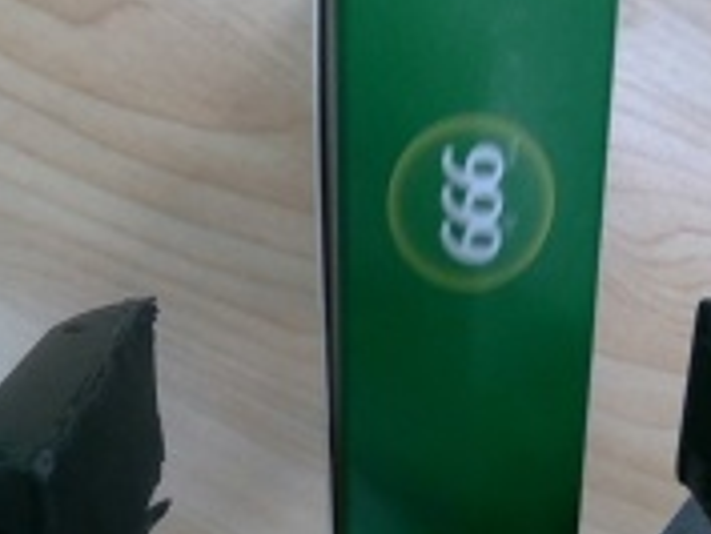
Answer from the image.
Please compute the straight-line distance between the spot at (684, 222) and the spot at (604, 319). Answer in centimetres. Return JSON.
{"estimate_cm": 3.3}

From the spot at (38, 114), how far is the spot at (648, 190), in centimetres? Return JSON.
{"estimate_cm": 15.9}

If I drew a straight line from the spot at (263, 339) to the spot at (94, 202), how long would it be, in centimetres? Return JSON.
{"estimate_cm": 5.7}

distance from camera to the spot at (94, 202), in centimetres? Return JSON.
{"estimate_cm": 22.7}

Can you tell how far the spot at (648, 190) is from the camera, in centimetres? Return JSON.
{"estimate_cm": 23.3}

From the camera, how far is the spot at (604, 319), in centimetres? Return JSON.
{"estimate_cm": 23.9}

